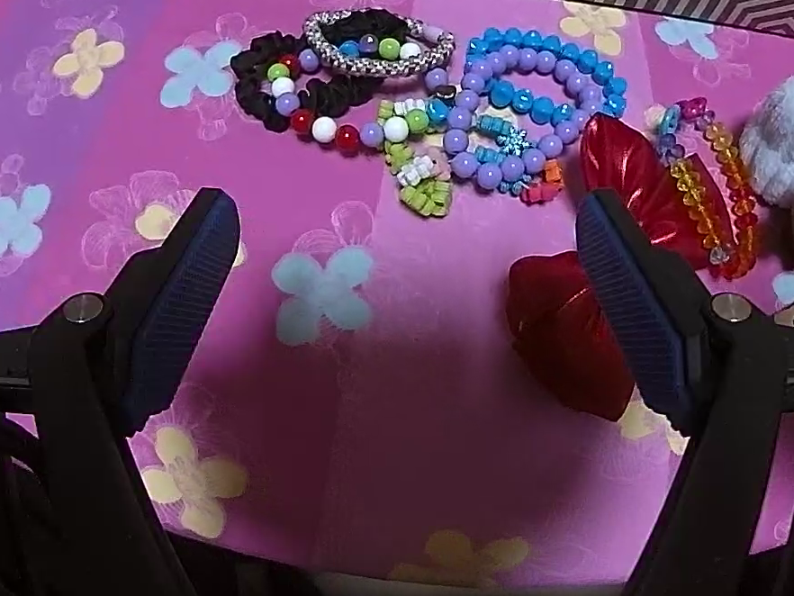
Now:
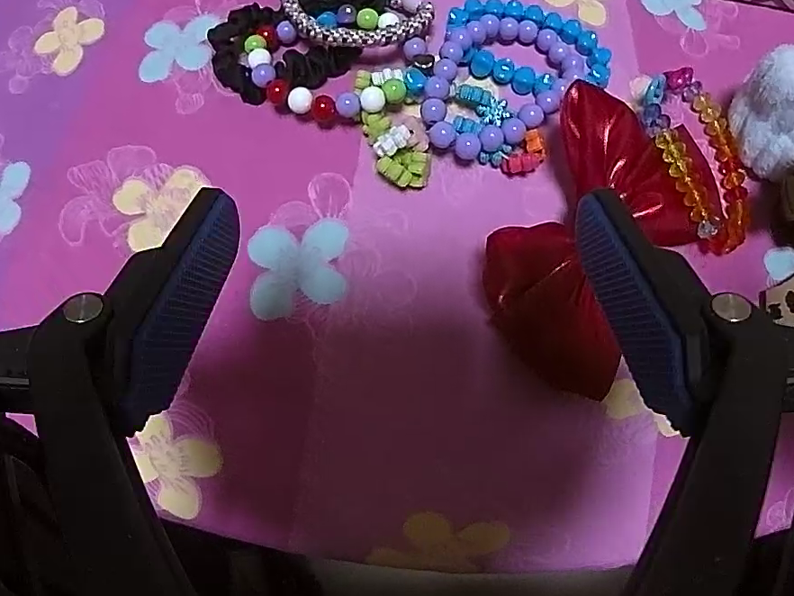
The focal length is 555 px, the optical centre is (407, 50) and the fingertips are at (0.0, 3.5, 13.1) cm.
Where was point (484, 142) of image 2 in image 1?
[505, 172]
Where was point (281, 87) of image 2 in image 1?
[305, 116]
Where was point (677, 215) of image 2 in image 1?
[690, 242]
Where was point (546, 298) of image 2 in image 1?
[566, 324]
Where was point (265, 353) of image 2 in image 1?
[289, 376]
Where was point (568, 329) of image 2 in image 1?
[586, 354]
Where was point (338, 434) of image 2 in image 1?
[363, 455]
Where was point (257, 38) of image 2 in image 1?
[279, 66]
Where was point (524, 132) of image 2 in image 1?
[543, 162]
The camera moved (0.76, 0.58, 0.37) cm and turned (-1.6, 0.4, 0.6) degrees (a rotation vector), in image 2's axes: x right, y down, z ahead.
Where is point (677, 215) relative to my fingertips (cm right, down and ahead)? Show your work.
In image 1: (690, 242)
Lens distortion: too large to triangulate
Depth by eye: about 17.8 cm
Right of the camera: about 9.8 cm
Down from the camera: about 6.0 cm
Offset = (right, down, depth) - fingertips = (9.8, 6.0, 17.8) - (0.0, 3.5, 13.1) = (9.8, 2.5, 4.7) cm
Is that point where the fingertips would close? no
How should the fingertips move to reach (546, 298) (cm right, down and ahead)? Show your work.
In image 1: (566, 324)
Lens distortion: too large to triangulate
Depth by eye: about 15.0 cm
Right of the camera: about 4.1 cm
Down from the camera: about 7.4 cm
Offset = (right, down, depth) - fingertips = (4.1, 7.4, 15.0) - (0.0, 3.5, 13.1) = (4.1, 3.9, 1.9) cm
Is that point where the fingertips would close? no
